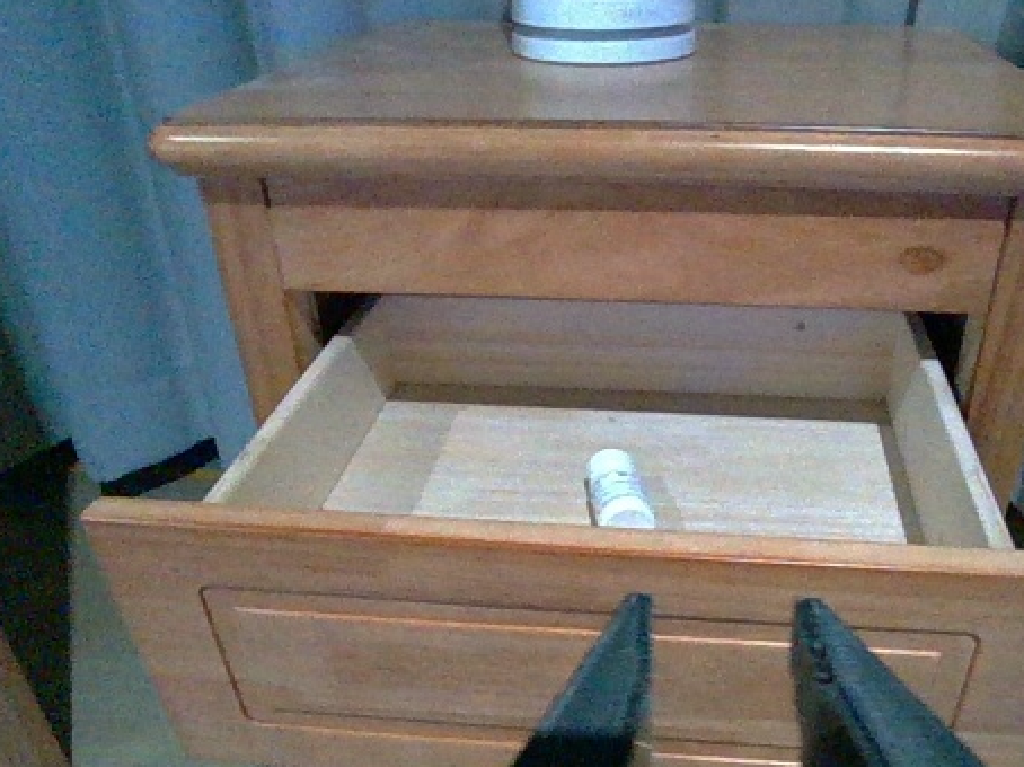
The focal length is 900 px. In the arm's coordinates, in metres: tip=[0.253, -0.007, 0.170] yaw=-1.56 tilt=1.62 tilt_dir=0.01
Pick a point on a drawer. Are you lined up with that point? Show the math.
Drawer: pixel (366, 653)
Spot straight below the gripper: below the picture
Offset right in the picture ≈ -0.114 m
Offset up in the picture ≈ 0.203 m
Picture right, in the arm's axes = (cos(yaw), sin(yaw)) = (cos(-1.56), sin(-1.56)) = (0.011, -1.000)
Picture up, in the arm's axes = (-sin(yaw), cos(yaw)) = (1.000, 0.011)
Move = offset right × picture right + offset up × picture up = -0.114 × (0.011, -1.000) + 0.203 × (1.000, 0.011) = (0.202, 0.116) m
Target = tip + move = (0.253, -0.007) + (0.202, 0.116) = (0.455, 0.109) m
Distance to move = √(0.202² + 0.116²) = 0.233 m
Lined up (within 0.02 m)? 0.233 ≥ 0.02, so no
